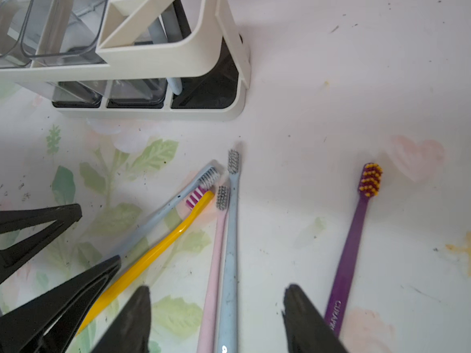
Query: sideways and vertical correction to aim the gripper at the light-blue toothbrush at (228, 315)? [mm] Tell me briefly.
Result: It needs 8 millimeters right and 120 millimeters down.
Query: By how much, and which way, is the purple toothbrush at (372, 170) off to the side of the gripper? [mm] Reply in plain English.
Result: 114 millimeters right to line up with the purple toothbrush at (372, 170).
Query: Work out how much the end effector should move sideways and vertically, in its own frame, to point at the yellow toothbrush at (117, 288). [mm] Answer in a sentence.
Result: It's 91 millimeters left and 131 millimeters down in the gripper's frame.
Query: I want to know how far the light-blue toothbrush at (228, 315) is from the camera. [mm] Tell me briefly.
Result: I'd say 213 millimeters.
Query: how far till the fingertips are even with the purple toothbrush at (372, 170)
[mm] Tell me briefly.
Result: Estimated 108 millimeters.
